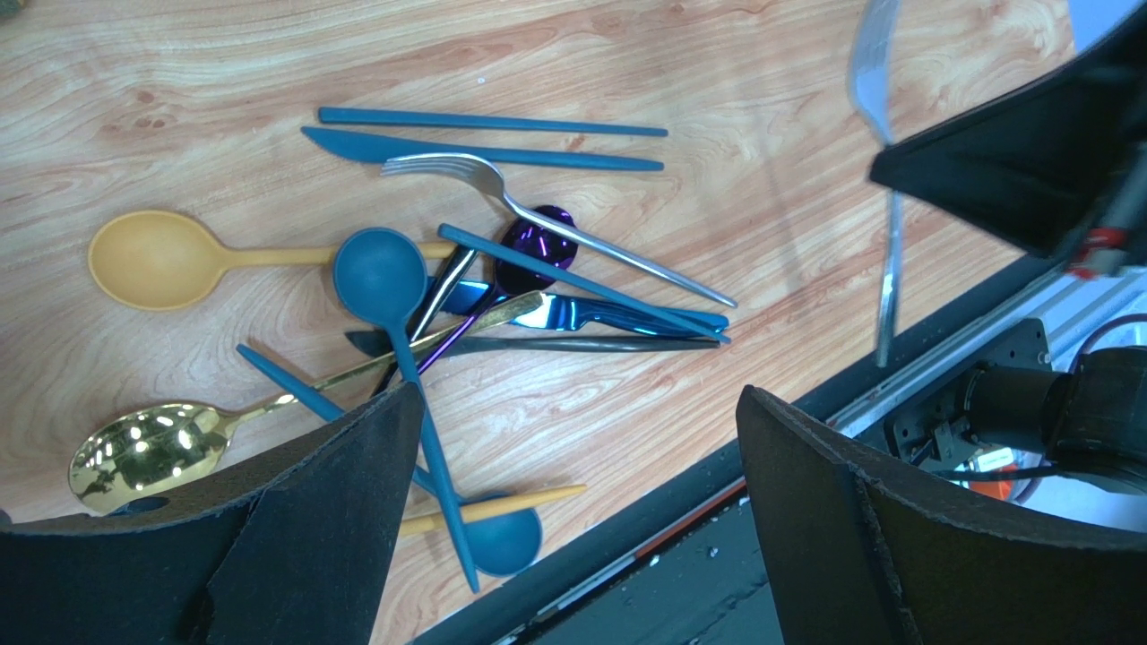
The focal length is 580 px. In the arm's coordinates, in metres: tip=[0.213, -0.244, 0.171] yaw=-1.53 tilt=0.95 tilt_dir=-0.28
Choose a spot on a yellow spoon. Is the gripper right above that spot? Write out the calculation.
Yellow spoon: pixel (161, 261)
Where the gripper would land: (450, 364)
Error right in the image ≈ -0.122 m
Error up in the image ≈ 0.045 m
Image right, in the arm's axes = (cos(yaw), sin(yaw)) = (cos(-1.53), sin(-1.53)) = (0.041, -0.999)
Image up, in the arm's axes = (-sin(yaw), cos(yaw)) = (0.999, 0.041)
Move = error right × image right + error up × image up = -0.122 × (0.041, -0.999) + 0.045 × (0.999, 0.041) = (0.040, 0.124) m
Goal = tip + move = (0.213, -0.244) + (0.040, 0.124) = (0.253, -0.120) m
Length of the move = √(0.040² + 0.124²) = 0.130 m
Lined up (within 0.02 m)? 0.130 ≥ 0.02, so no
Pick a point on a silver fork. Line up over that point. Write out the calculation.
Silver fork: pixel (452, 164)
Where the gripper would land: (450, 364)
Error right in the image ≈ -0.004 m
Error up in the image ≈ 0.098 m
Image right, in the arm's axes = (cos(yaw), sin(yaw)) = (cos(-1.53), sin(-1.53)) = (0.041, -0.999)
Image up, in the arm's axes = (-sin(yaw), cos(yaw)) = (0.999, 0.041)
Move = error right × image right + error up × image up = -0.004 × (0.041, -0.999) + 0.098 × (0.999, 0.041) = (0.098, 0.008) m
Goal = tip + move = (0.213, -0.244) + (0.098, 0.008) = (0.311, -0.236) m
Length of the move = √(0.098² + 0.008²) = 0.098 m
Lined up before moving (within 0.02 m)? 0.098 ≥ 0.02, so no
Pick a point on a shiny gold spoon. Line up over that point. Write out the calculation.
Shiny gold spoon: pixel (157, 449)
Where the gripper would land: (450, 364)
Error right in the image ≈ -0.120 m
Error up in the image ≈ -0.030 m
Image right, in the arm's axes = (cos(yaw), sin(yaw)) = (cos(-1.53), sin(-1.53)) = (0.041, -0.999)
Image up, in the arm's axes = (-sin(yaw), cos(yaw)) = (0.999, 0.041)
Move = error right × image right + error up × image up = -0.120 × (0.041, -0.999) + (-0.030) × (0.999, 0.041) = (-0.035, 0.119) m
Goal = tip + move = (0.213, -0.244) + (-0.035, 0.119) = (0.178, -0.125) m
Length of the move = √((-0.035)² + 0.119²) = 0.124 m
Lined up before moving (within 0.02 m)? 0.124 ≥ 0.02, so no
